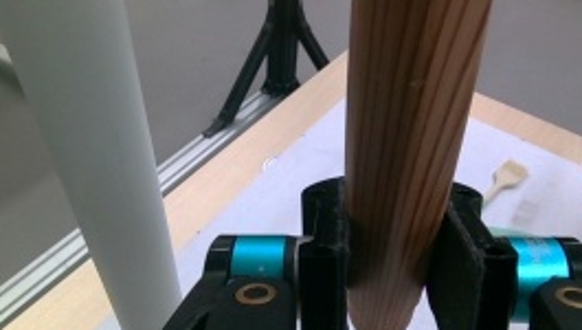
closer one (the point at (495, 51), the point at (194, 179)): the point at (194, 179)
camera range gap the point at (339, 31) over the point at (517, 289): 2.1 metres
estimated 3D distance, the point at (339, 31) to the point at (493, 58): 0.7 metres
